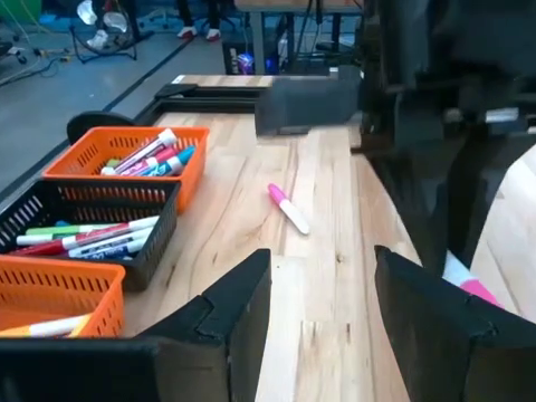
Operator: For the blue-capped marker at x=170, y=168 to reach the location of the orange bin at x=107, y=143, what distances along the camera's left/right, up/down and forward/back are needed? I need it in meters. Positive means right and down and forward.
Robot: -0.094, -0.035, +0.040
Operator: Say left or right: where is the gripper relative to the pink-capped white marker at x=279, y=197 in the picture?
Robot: right
